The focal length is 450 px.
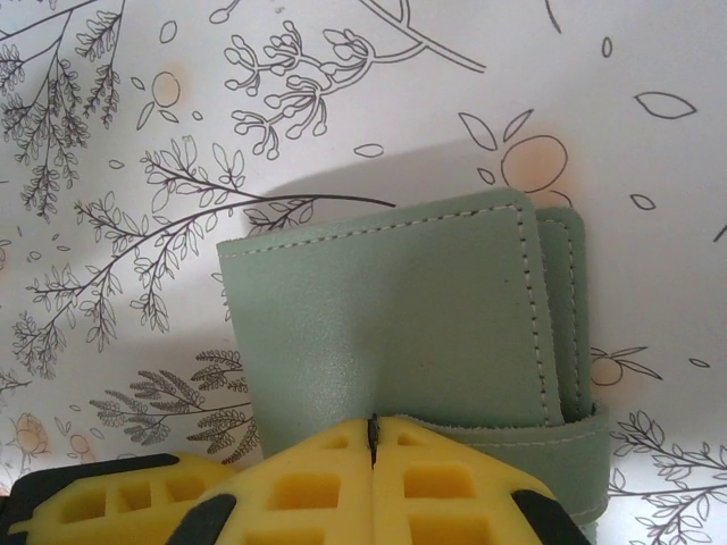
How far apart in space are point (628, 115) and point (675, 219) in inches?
0.86

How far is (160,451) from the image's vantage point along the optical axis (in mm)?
147

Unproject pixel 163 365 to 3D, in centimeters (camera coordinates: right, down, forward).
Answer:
(-6.4, 2.9, 13.8)

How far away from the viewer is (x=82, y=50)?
0.122 metres

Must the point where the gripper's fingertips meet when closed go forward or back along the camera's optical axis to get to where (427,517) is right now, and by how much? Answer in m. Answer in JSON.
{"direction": "back", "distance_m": 0.036}

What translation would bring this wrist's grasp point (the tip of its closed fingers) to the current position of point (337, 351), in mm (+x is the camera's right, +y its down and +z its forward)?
(-8, -18, 4)

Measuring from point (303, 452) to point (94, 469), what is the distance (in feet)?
0.271

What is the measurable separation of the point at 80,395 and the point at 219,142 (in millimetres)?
108

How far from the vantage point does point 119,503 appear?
112mm

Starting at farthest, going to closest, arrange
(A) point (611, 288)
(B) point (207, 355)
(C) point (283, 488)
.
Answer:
(B) point (207, 355), (A) point (611, 288), (C) point (283, 488)

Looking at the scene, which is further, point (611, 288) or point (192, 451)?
point (192, 451)

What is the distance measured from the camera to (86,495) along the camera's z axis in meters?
0.113

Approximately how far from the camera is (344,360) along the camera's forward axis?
97 millimetres

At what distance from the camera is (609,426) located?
0.298 ft

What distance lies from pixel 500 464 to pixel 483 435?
0.061 ft

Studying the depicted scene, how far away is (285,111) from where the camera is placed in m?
0.106

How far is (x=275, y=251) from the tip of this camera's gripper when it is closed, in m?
0.045

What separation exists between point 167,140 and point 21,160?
60 mm

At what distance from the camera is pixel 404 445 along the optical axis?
7.9cm

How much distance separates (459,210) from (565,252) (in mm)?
24

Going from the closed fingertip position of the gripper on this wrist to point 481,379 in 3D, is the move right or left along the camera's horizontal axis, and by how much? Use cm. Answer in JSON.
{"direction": "right", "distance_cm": 2.2}

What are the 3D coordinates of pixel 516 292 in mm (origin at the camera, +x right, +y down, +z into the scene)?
(28, 4, 82)

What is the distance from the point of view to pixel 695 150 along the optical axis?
0.264 feet

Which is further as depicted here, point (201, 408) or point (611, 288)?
point (201, 408)

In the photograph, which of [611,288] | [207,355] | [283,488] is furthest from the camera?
[207,355]

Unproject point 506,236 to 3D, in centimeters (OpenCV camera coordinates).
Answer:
(2.5, -0.6, 8.0)
